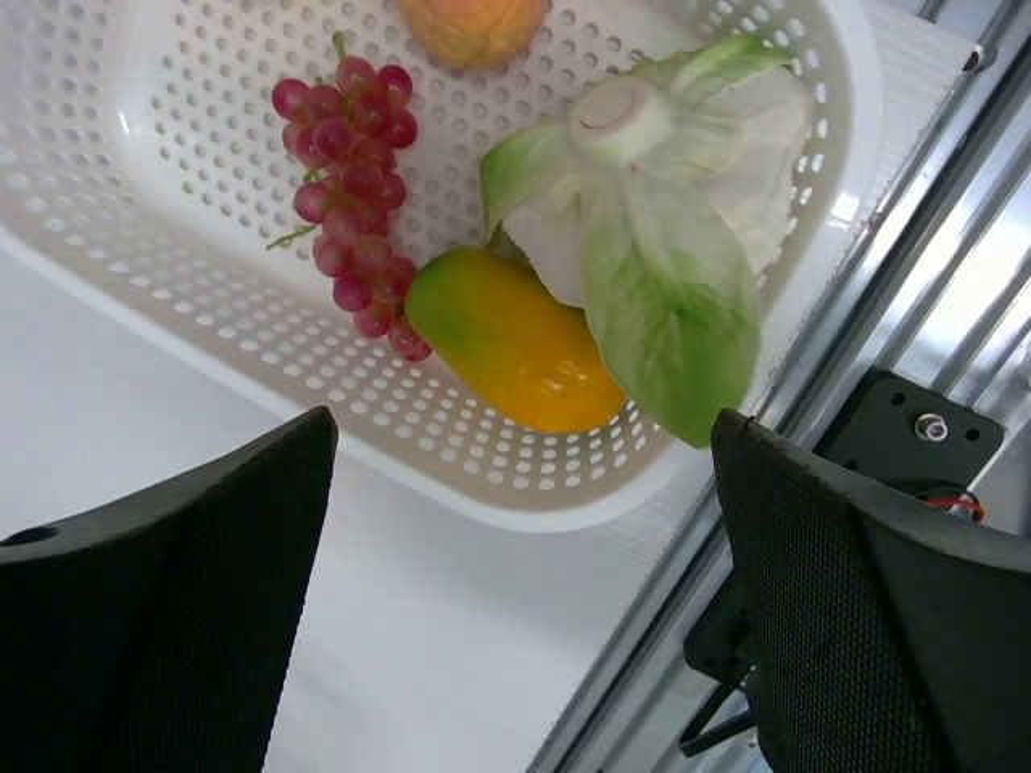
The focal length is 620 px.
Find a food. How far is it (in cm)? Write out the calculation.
Location: (508, 347)
Edges: (435, 259), (603, 427)
Span in the image = √((603 - 435)² + (427 - 259)²) = 238 px
Actual span ≈ 10.7 cm
Depth = focal length · actual span / span in the image = 620 · 10.7 / 238 = 27.9 cm
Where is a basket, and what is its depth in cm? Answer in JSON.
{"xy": [144, 211], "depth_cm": 32.6}
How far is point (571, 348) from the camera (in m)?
0.270
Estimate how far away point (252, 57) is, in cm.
31.6
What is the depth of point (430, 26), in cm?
24.9
